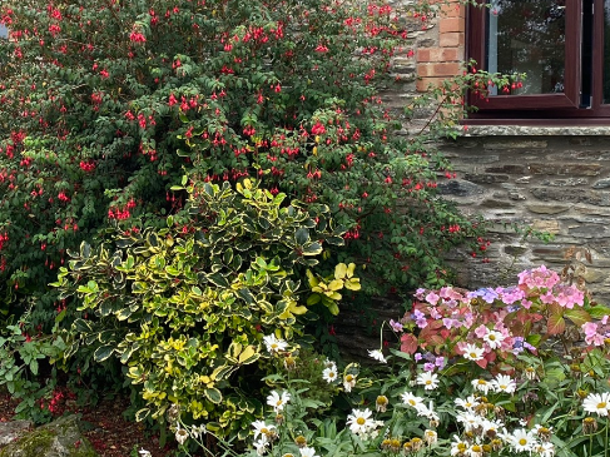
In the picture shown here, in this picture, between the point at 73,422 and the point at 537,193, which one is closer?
the point at 73,422

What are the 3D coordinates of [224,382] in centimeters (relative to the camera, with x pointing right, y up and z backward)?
(-38, -72, -382)

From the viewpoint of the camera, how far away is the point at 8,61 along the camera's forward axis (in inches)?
188

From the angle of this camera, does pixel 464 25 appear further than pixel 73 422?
Yes

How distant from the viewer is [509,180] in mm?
5870

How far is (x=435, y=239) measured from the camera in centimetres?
533

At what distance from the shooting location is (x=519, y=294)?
389 centimetres

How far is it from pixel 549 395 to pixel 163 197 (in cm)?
218

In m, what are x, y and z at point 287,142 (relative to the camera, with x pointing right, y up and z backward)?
(-0.10, 0.46, -4.21)

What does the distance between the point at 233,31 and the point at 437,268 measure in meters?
1.91

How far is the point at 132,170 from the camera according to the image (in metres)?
4.56

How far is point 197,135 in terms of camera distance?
13.6 feet

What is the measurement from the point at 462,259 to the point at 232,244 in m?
2.43

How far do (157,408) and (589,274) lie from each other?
313 centimetres

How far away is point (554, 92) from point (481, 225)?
1088 mm

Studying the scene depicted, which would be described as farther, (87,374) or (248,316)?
(87,374)

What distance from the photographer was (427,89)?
6056mm

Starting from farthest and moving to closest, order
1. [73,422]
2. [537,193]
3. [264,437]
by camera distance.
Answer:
1. [537,193]
2. [73,422]
3. [264,437]

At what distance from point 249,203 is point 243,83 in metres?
0.74

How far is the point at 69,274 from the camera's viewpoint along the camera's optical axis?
4143mm

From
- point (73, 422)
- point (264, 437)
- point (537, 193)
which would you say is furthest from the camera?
point (537, 193)

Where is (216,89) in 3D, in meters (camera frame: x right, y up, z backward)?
(-0.47, 0.74, -4.19)

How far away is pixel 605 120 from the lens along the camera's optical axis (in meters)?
5.74
